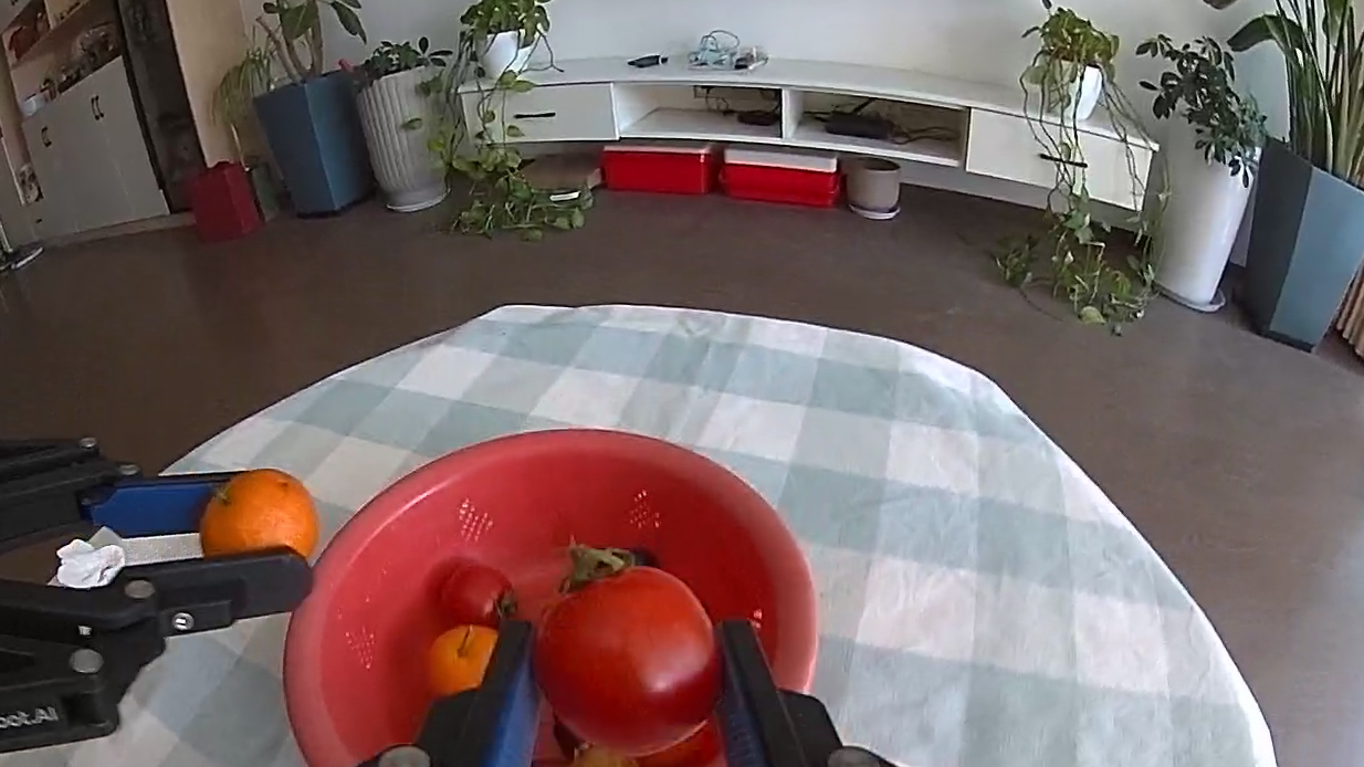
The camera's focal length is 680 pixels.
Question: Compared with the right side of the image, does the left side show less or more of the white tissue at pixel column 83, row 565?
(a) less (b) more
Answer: b

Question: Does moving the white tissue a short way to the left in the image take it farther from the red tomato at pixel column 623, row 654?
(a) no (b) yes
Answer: b

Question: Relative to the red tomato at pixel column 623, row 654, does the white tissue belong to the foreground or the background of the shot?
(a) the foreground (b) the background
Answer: b

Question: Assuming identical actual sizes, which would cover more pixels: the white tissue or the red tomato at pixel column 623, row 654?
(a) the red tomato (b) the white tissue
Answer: a

